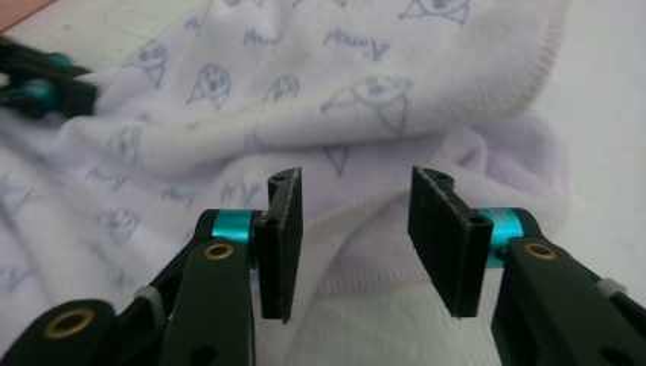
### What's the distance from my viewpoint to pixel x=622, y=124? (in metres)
About 0.163 metres

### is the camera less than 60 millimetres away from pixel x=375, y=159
No

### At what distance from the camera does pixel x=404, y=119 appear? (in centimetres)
About 11.8 centimetres

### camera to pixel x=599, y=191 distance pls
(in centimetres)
About 14.4 centimetres

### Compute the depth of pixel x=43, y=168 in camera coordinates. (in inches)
About 7.4 inches

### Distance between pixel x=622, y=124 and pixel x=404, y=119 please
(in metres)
About 0.127 metres

